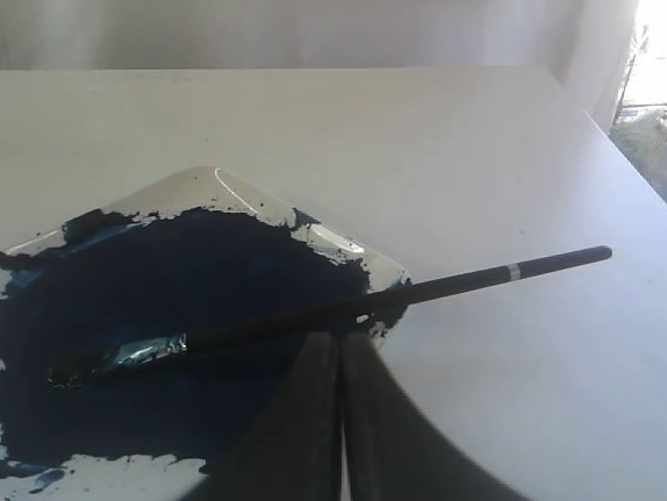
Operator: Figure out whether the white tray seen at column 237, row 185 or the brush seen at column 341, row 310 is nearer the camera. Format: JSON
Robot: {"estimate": "brush"}
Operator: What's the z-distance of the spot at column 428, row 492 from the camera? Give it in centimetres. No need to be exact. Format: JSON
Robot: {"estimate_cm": 7}
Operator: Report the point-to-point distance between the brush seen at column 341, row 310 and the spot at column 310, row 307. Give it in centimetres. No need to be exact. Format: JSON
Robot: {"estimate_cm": 2}
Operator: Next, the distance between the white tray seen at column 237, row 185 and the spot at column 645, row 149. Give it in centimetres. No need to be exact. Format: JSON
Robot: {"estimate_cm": 188}
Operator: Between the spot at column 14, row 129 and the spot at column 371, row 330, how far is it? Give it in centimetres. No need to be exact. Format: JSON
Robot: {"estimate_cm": 45}
